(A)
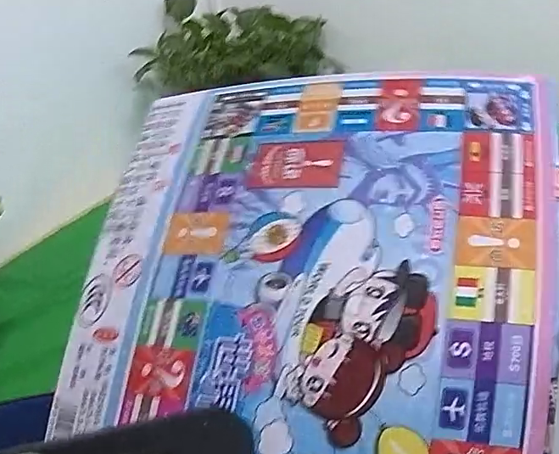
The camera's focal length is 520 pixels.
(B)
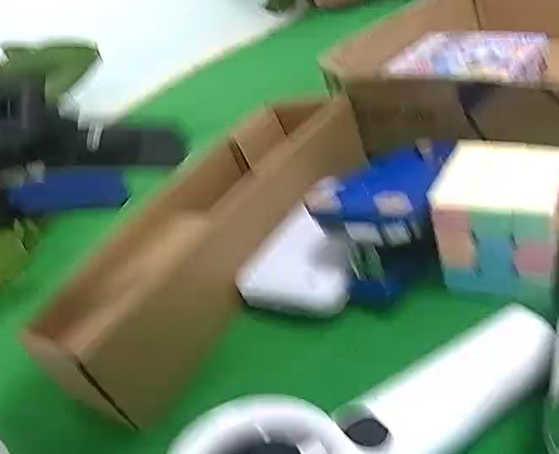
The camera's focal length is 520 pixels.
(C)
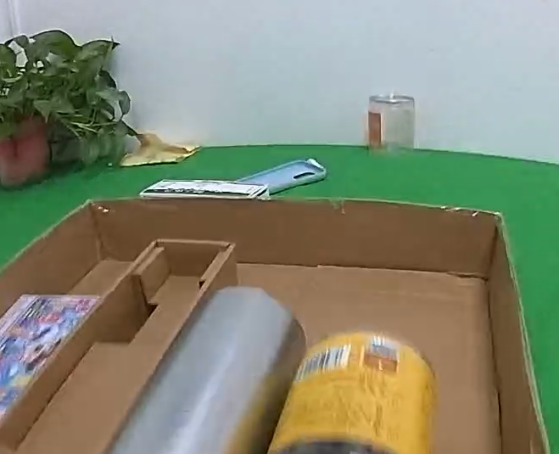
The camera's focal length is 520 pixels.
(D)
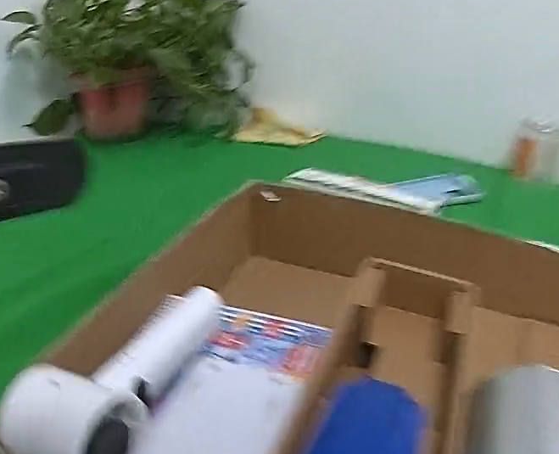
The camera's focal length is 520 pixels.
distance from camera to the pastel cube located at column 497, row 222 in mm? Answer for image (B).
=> 241 mm
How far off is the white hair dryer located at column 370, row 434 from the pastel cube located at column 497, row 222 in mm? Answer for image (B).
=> 125 mm
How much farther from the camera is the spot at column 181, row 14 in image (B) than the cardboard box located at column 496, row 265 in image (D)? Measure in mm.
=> 717 mm
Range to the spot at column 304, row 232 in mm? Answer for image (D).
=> 439 mm
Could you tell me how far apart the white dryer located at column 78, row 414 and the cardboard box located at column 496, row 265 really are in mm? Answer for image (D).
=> 314 mm
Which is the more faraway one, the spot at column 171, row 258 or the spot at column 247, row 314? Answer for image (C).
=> The spot at column 171, row 258
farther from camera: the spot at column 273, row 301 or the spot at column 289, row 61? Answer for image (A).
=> The spot at column 289, row 61
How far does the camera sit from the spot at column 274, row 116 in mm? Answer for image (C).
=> 1041 mm
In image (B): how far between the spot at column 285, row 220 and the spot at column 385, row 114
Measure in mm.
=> 116 mm
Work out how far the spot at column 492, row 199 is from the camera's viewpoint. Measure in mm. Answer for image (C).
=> 725 mm
